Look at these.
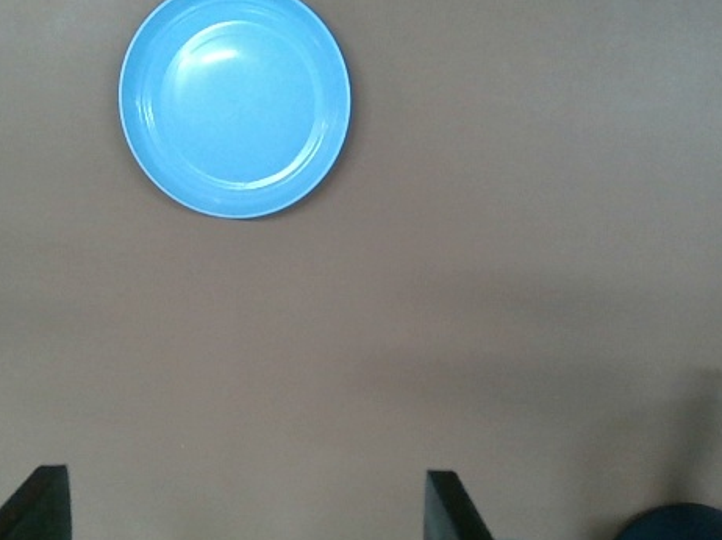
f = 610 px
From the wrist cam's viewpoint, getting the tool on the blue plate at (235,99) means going up.
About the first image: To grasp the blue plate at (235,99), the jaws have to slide left.
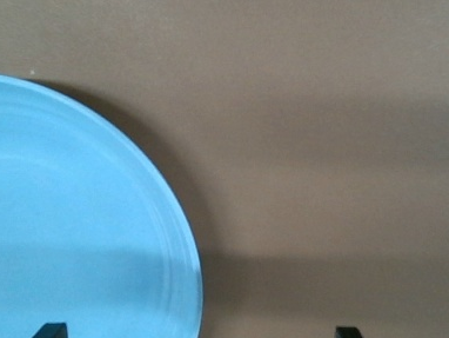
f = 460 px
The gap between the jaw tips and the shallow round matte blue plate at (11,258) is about 4.9 inches.
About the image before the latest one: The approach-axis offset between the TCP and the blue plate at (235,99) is 15.5 inches.
